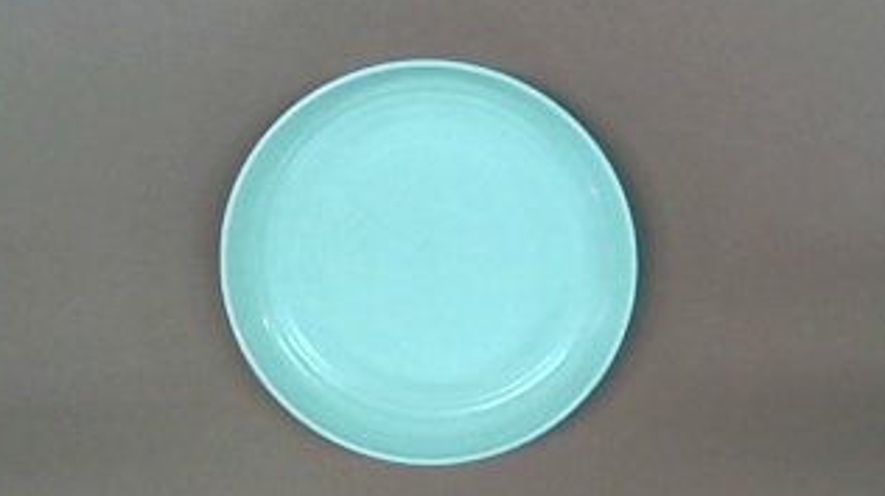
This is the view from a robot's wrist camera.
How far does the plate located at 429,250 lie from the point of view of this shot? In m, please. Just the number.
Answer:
0.535
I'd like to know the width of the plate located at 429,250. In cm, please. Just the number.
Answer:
19.8
